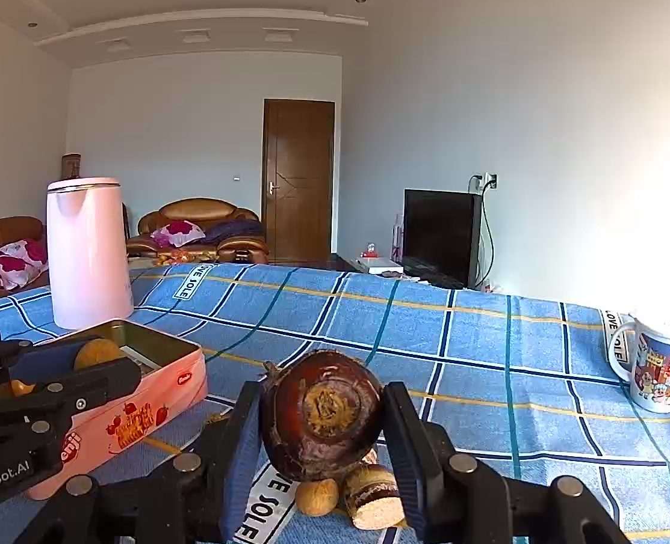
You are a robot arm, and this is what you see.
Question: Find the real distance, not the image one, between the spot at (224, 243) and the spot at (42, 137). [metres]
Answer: 2.59m

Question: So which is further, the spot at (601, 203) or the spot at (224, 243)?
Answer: the spot at (224, 243)

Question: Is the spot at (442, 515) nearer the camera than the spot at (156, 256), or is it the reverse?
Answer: the spot at (442, 515)

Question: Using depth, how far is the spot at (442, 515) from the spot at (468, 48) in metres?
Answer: 2.21m

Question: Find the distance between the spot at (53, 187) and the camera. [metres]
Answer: 0.40m

